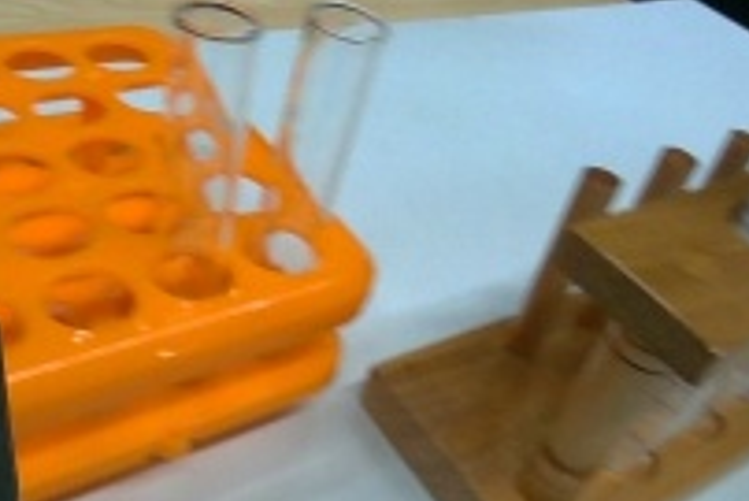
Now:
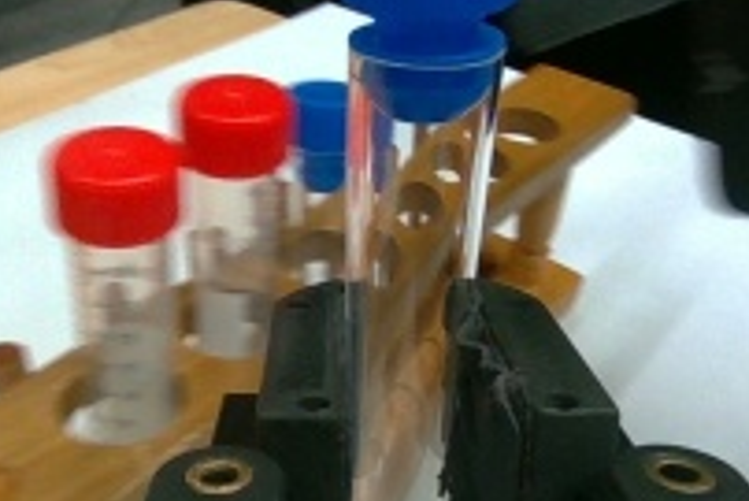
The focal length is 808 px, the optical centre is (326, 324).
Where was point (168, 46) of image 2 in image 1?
out of view
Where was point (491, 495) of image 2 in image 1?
on the gripper
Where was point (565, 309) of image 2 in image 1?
out of view
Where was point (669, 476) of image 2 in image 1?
on the gripper
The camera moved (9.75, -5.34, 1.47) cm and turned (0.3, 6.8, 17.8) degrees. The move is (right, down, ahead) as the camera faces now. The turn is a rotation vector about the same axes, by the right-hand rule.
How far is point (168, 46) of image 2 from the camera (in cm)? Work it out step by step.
Match in image 1: out of view, so can't triangulate
Estimated depth: about 51.6 cm
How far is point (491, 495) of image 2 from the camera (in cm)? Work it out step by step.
Match in image 1: it moves with the camera, so can't triangulate
Estimated depth: about 8.1 cm
